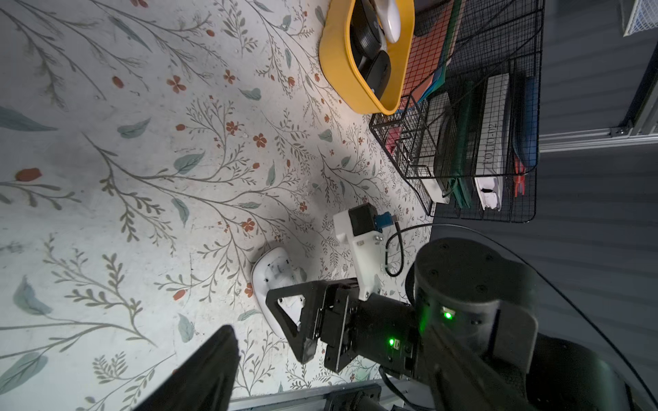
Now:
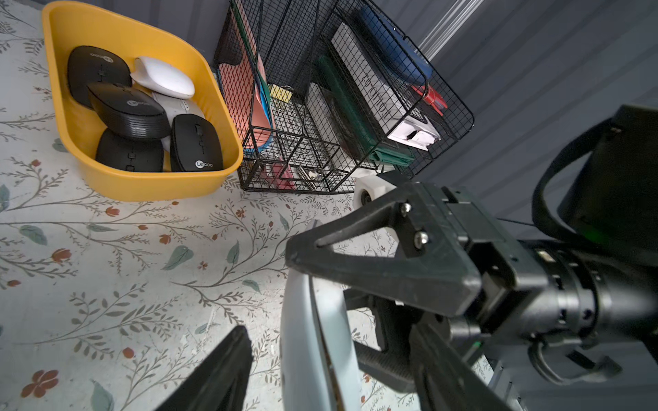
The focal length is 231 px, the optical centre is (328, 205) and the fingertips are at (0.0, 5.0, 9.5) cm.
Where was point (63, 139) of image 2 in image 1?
[344, 11]
